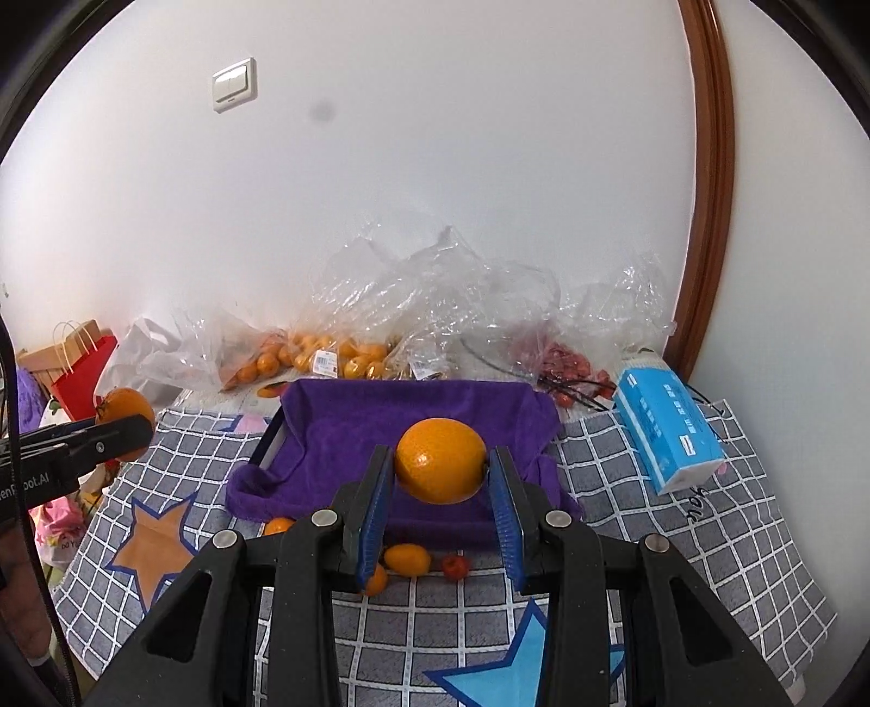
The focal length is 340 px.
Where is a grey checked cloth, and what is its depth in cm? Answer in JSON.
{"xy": [430, 622], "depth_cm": 22.3}
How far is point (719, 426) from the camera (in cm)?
36.6
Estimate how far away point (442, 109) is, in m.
0.37
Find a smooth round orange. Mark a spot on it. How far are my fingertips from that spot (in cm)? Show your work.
Where the fingertips would meet: pixel (444, 462), depth ≈ 12.9 cm
Smooth round orange: pixel (439, 455), depth ≈ 10.8 cm
Forward = object depth - fingertip depth = 10.8 - 12.9 = -2.1 cm
Right of the fingertips ≈ -0.2 cm
Down from the fingertips ≈ -0.9 cm
Total distance = √(forward² + right² + down²) = √((-2.1)² + (-0.2)² + (-0.9)²) = 2.3 cm
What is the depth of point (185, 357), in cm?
40.4
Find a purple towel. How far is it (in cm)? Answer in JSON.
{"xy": [336, 421], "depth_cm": 42.4}
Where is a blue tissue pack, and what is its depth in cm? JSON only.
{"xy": [678, 447], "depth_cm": 27.7}
